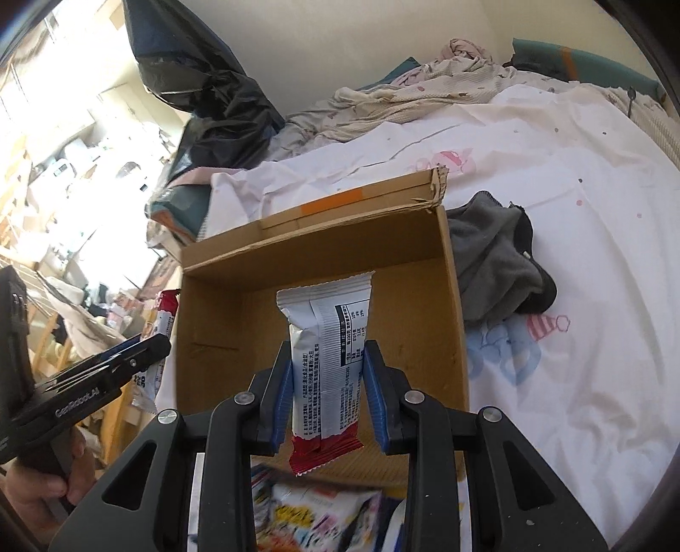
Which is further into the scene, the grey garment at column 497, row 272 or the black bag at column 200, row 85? The black bag.
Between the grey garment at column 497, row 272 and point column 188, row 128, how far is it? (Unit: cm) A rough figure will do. 101 centimetres.
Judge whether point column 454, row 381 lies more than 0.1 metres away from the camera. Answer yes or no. Yes.
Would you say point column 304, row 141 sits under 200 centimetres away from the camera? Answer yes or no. Yes.
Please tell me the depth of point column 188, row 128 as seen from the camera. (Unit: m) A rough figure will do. 0.73 metres.
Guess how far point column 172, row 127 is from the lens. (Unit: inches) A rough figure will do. 101 inches.
